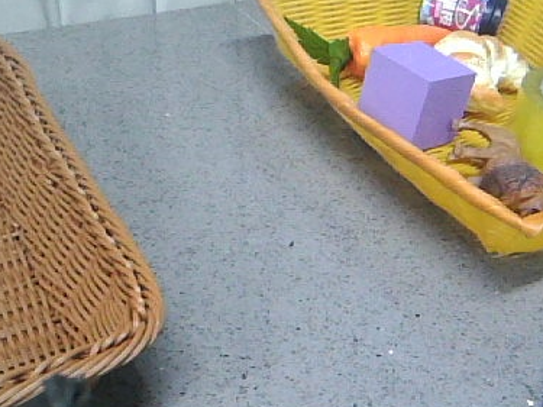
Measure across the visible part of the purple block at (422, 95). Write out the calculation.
Actual size ~ 8.2 cm
Edges: (368, 66), (461, 116)
Size in the image = sqrt((461 - 368)**2 + (116 - 66)**2) = 106 px
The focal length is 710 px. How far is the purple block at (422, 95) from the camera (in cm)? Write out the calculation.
Distance = focal length * actual size / size in the image = 710 * 8.2 / 106 = 54.9 cm
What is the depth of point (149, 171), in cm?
51.7
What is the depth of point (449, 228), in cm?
49.5
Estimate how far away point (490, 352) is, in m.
0.410
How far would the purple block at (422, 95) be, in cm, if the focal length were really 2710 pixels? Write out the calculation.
Distance = focal length * actual size / size in the image = 2710 * 8.2 / 106 = 209.6 cm
